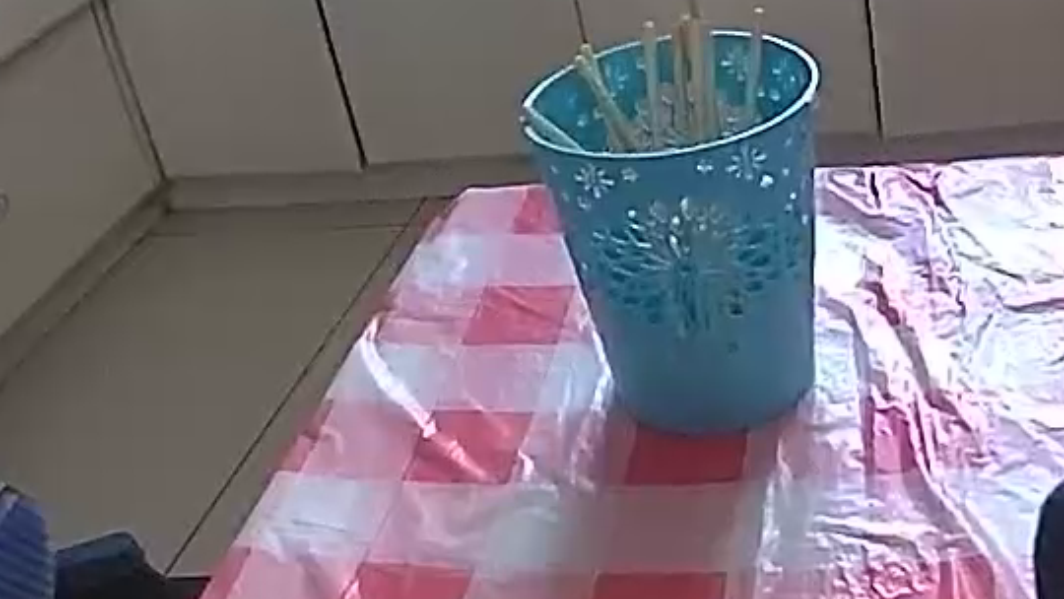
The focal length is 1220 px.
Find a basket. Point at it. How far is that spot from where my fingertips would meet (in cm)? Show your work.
Where the fingertips would meet: pixel (555, 489), depth ≈ 12.9 cm
Basket: pixel (694, 235), depth ≈ 50.5 cm
Forward = object depth − fingertip depth = 50.5 − 12.9 = 37.6 cm
Right of the fingertips ≈ 6.1 cm
Down from the fingertips ≈ -0.3 cm
Straight-line distance = √(forward² + right² + down²) = √(37.6² + 6.1² + (-0.3)²) = 38.1 cm
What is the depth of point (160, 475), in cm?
133.3
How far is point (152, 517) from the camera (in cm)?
126.0
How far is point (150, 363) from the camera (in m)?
1.545
